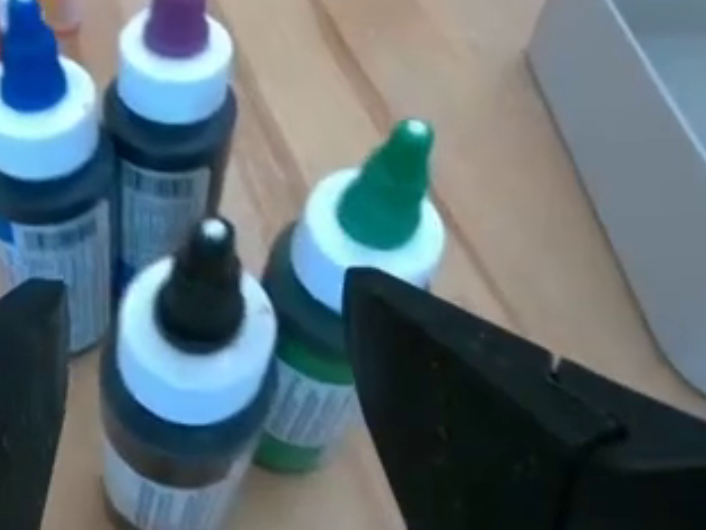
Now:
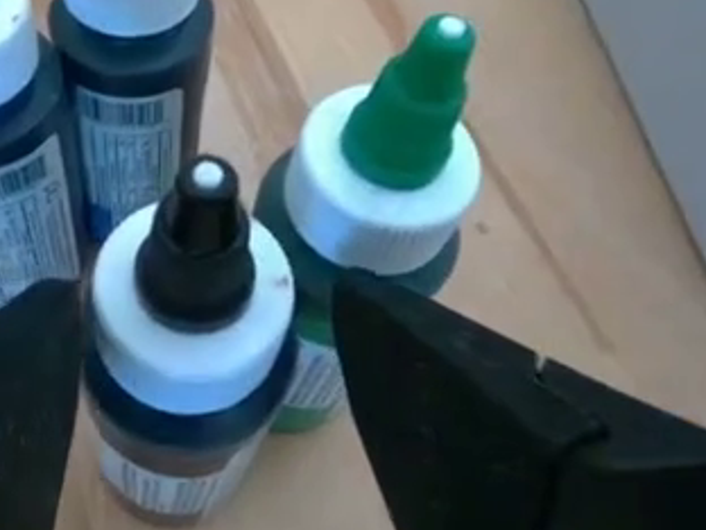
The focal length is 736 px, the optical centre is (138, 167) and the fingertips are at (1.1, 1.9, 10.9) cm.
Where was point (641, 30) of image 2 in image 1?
[595, 135]
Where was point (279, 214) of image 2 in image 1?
[288, 273]
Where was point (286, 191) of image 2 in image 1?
[293, 250]
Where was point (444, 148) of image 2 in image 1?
[414, 216]
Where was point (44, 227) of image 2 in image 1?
[87, 277]
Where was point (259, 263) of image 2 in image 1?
[247, 296]
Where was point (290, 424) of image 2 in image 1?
[281, 462]
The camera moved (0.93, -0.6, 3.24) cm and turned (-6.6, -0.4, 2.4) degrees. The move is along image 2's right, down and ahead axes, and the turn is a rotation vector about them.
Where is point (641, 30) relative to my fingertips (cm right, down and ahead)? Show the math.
Same point in image 1: (595, 135)
Lens distortion: small
Corrected for the turn = (595, 135) rotated by (6.6, 0.4, -2.4) degrees = (605, 29)
Parallax in x = 605 − 641 = -36 px
Pixels from centre = 605 − 138 = 467 px
Depth = (focal length × move right − pixels from centre × move ahead) / parallax = (736 × 0.93 − 467 × 3.24) / (-36) = (684.48 − 1513.08) / (-36) = -828.6 / (-36) = 23.0 cm
Right of the camera ≈ 15.9 cm
Down from the camera ≈ -4.3 cm
Offset = (right, down, depth) − fingertips = (15.9, -4.3, 23.0) − (1.1, 1.9, 10.9) = (14.8, -6.2, 12.1) cm
Between the fingers? no
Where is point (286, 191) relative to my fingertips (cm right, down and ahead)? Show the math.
Same point in image 1: (293, 250)
Lens distortion: small
Corrected for the turn = (293, 250) rotated by (6.6, 0.4, -2.4) degrees = (299, 158)
Parallax in y = 158 − 191 = -33 px
Pixels from centre = 158 − 167 = -9 px
Depth = (focal length × move down − pixels from centre × move ahead) / parallax = (736 × (-0.6) − (-9) × 3.24) / (-33) = (-441.6 − (-29.16)) / (-33) = -412.44 / (-33) = 12.5 cm
Right of the camera = (x − centre x) × depth / focal length = (286 − 138) × 12.5 / 736 = 2.5 cm
Down from the camera = (y − centre y) × depth / focal length = (191 − 167) × 12.5 / 736 = 0.4 cm
Offset = (right, down, depth) − fingertips = (2.5, 0.4, 12.5) − (1.1, 1.9, 10.9) = (1.4, -1.5, 1.6) cm
Between the fingers? no
